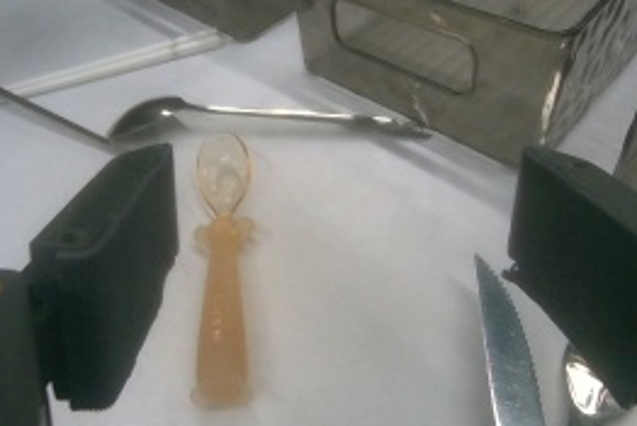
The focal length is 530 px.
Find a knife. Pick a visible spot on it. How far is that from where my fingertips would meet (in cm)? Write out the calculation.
Where the fingertips would meet: pixel (337, 182), depth ≈ 11.2 cm
Knife: pixel (509, 359), depth ≈ 17.2 cm
Ahead = object depth − fingertip depth = 17.2 − 11.2 = 6.0 cm
Right of the fingertips ≈ 6.1 cm
Down from the fingertips ≈ 6.2 cm
Distance = √(ahead² + right² + down²) = √(6.0² + 6.1² + 6.2²) = 10.6 cm
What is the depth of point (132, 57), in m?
0.366
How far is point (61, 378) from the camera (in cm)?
6.8
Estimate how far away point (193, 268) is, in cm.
23.2
